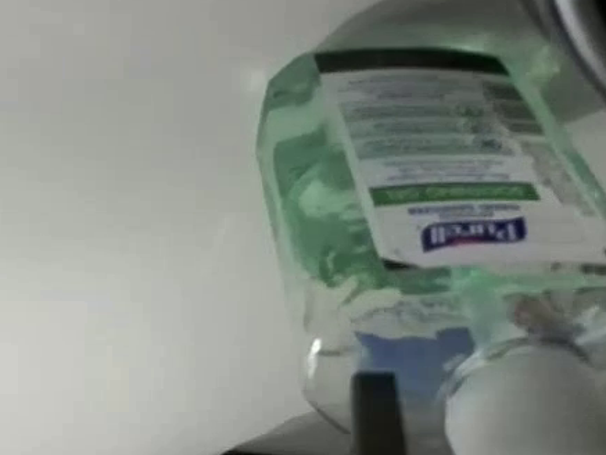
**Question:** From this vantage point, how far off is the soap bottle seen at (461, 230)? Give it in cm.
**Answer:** Looks like 18.3 cm.

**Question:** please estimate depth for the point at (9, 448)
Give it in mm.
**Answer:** About 305 mm from the camera.

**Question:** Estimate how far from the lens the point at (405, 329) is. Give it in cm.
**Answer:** 17.3 cm.

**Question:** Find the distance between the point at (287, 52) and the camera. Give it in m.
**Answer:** It's 0.252 m away.

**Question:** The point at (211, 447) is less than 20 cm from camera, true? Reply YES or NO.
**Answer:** NO

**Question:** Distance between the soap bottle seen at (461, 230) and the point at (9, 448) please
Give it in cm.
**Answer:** Roughly 18.2 cm.

